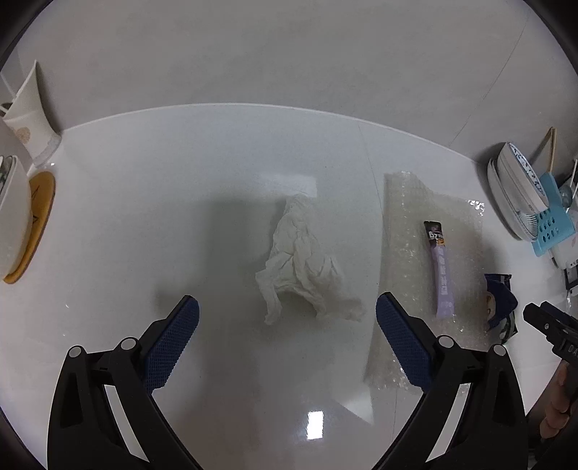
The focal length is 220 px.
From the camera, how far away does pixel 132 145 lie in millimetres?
215

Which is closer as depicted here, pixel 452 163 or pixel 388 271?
pixel 388 271

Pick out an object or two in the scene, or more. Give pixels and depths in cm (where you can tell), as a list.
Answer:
- wrapper (500, 304)
- cup (29, 119)
- wooden coaster (43, 208)
- sachet (441, 268): 18.2 cm
- crumpled white tissue (303, 264): 15.9 cm

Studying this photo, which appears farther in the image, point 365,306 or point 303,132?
point 303,132

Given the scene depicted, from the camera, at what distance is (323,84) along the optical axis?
9.37 inches

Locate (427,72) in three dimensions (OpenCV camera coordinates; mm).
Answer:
(189, -223, 190)

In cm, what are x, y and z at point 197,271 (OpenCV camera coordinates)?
(-7.1, 2.7, 16.6)

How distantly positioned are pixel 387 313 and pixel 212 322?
0.122 metres

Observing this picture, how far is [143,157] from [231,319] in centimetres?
20.8

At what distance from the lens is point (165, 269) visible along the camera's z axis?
0.163 meters

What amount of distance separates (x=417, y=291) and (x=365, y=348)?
0.240 ft

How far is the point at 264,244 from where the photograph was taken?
0.184 meters

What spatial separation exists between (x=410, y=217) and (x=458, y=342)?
14.8cm

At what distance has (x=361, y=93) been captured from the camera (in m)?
0.244

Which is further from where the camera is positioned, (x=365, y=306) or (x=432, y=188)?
(x=432, y=188)

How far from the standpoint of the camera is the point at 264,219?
194mm

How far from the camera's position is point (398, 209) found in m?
0.212

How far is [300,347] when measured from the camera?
15.3cm
